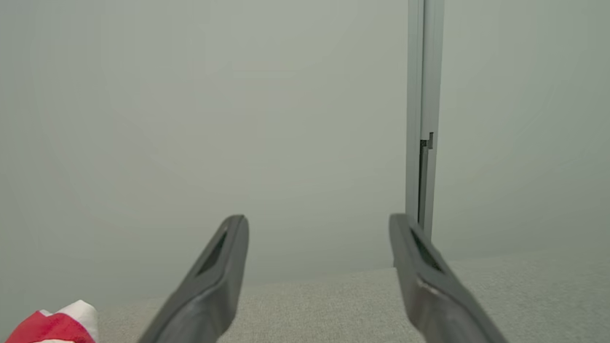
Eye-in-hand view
Please compare point x=62, y=221 and point x=241, y=231 and say which is nearer to the camera. Return JSON. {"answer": "point x=241, y=231"}
Please compare point x=119, y=335 and point x=139, y=25 and say which is nearer to the camera. Return JSON. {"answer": "point x=119, y=335"}
What's the distance from my viewpoint to point x=303, y=80? Give it in cm. Roughly is fine. Return JSON. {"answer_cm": 66}
Please tell me the depth of point x=175, y=41 as seen from the camera. Give it in cm. Roughly is fine. Return JSON. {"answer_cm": 63}
Is point x=140, y=253 less than 200 cm out from the lens? Return JSON. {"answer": true}
What is the direct line distance between point x=139, y=25 and point x=119, y=335? Give it in cm. Roughly is fine. Return JSON. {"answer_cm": 48}
